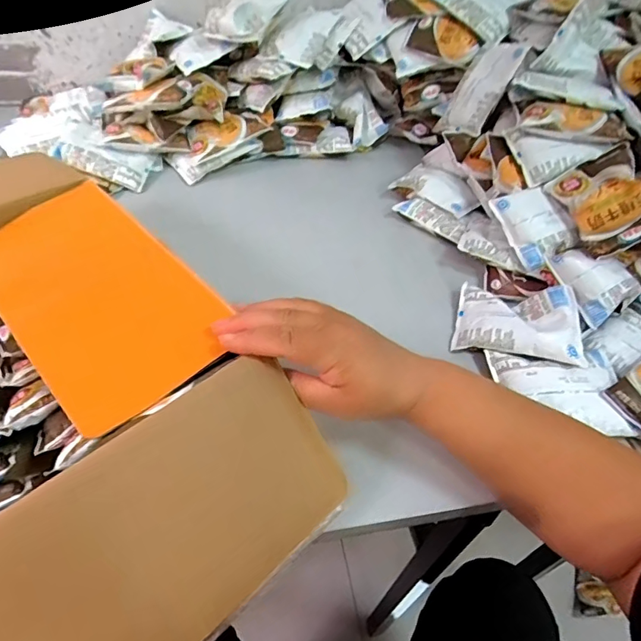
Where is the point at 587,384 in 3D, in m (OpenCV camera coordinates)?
(0.252, 0.060, 0.439)

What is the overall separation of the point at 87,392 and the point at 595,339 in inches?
19.10

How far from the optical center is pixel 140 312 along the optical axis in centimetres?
36.0

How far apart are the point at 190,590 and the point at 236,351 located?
15.5cm

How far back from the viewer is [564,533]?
1.097 feet

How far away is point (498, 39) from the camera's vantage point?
661 millimetres

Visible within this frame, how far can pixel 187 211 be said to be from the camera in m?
0.667

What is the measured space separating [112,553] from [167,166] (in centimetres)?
57.2

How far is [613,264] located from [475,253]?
143 millimetres

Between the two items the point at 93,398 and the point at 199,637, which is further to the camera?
the point at 93,398

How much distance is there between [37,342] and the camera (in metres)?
0.336

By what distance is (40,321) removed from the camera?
1.135ft

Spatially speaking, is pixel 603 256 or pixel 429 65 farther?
pixel 429 65

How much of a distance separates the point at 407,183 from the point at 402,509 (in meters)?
0.439

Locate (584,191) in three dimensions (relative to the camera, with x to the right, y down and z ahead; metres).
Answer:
(0.294, -0.144, 0.518)

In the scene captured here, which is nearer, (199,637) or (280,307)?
(199,637)

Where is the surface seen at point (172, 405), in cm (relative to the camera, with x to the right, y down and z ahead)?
(-10.0, 5.7, 31.3)

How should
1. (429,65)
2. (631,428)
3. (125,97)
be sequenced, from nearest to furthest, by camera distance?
(631,428) → (125,97) → (429,65)

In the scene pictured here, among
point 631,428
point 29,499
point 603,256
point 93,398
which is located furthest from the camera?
point 603,256

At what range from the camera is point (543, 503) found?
0.341 m

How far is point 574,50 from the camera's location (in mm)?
600

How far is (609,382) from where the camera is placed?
1.506 ft

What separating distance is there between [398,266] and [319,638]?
2.723 feet
